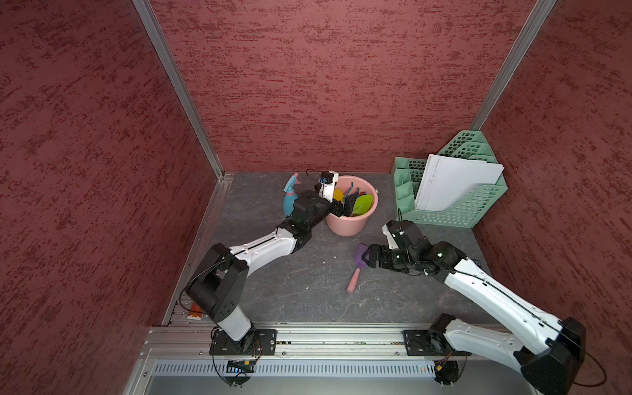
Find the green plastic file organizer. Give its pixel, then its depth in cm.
(469, 205), 92.8 cm
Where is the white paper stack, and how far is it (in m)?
(442, 178), 0.928 m
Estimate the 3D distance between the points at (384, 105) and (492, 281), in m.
0.737
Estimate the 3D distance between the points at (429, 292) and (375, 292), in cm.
19.7
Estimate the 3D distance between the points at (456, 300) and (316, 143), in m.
0.844
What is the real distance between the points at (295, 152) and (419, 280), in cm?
78.0
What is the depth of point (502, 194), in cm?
84.7
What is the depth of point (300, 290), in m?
0.859
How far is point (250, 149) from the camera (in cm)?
115.9
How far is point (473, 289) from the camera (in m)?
0.476
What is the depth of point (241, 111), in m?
0.995
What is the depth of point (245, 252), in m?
0.504
